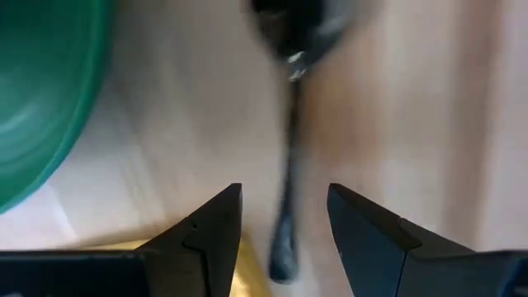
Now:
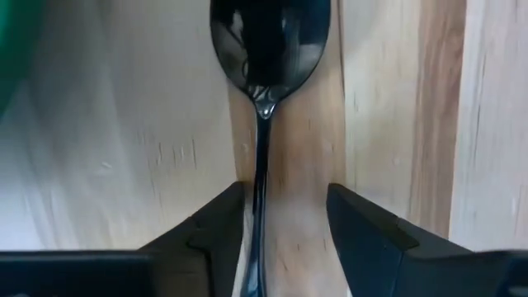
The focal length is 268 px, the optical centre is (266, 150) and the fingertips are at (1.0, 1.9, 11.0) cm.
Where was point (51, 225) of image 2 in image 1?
[136, 182]
